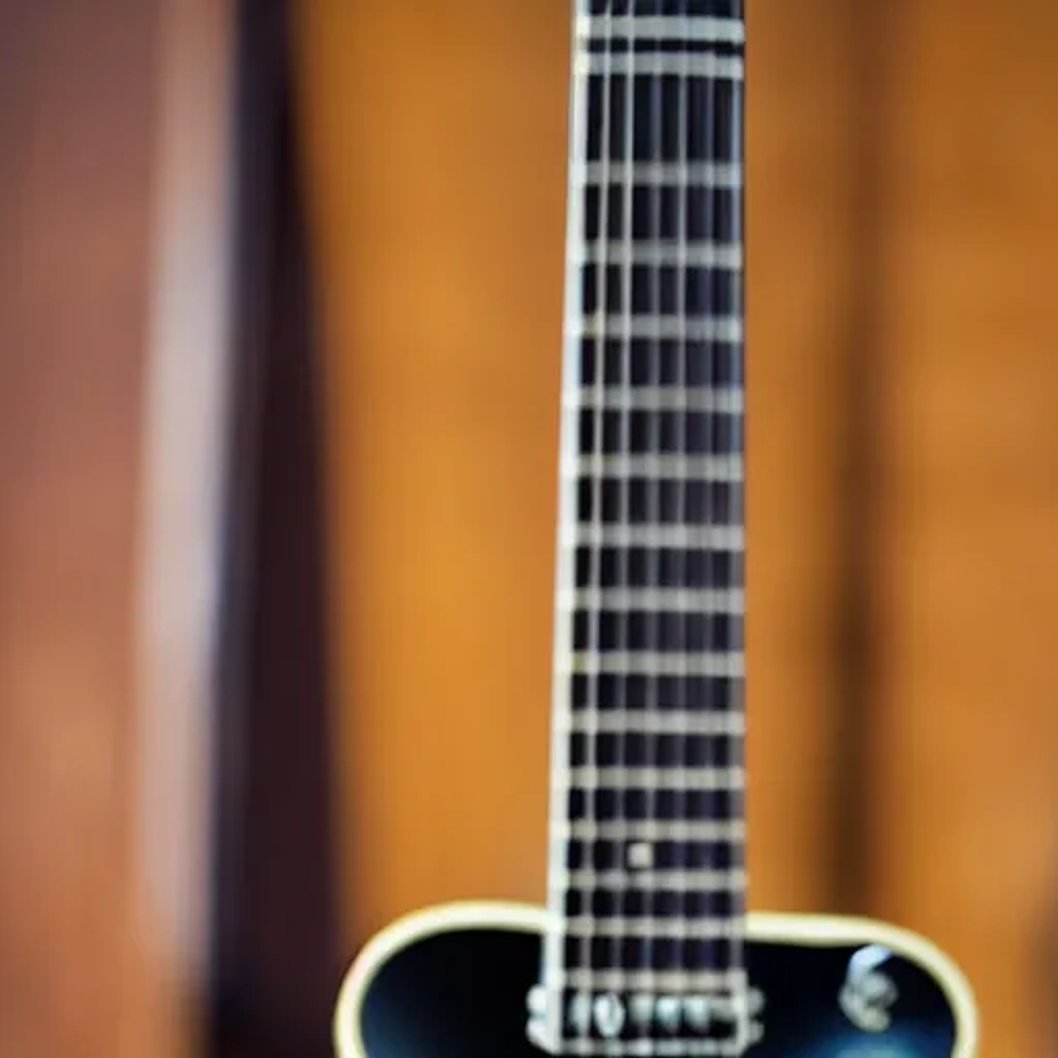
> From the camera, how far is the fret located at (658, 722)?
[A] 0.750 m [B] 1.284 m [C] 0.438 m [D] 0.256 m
A
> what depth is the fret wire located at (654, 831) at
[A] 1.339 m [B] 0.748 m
B
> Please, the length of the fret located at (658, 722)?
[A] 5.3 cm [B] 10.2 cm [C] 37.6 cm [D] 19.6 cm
A
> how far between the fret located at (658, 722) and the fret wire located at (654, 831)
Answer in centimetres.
3.2 cm.
